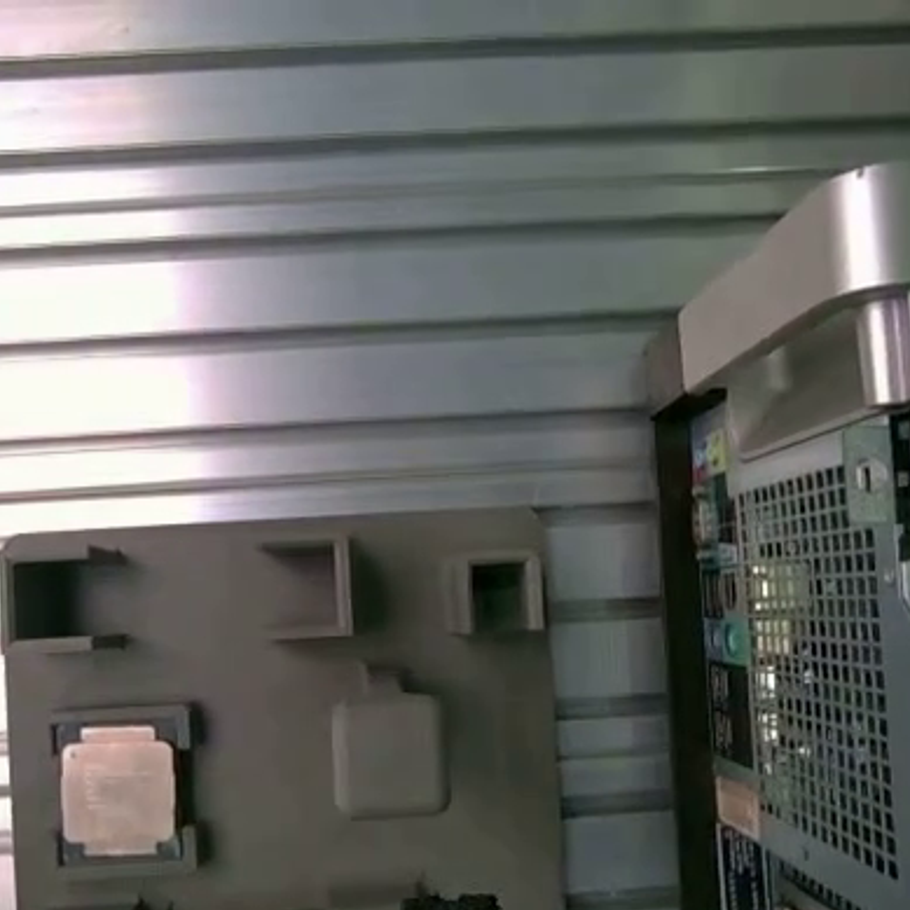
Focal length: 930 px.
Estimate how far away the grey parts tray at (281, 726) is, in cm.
37.1
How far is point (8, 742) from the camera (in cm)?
37.2
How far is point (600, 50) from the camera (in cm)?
38.7
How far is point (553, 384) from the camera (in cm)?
38.4
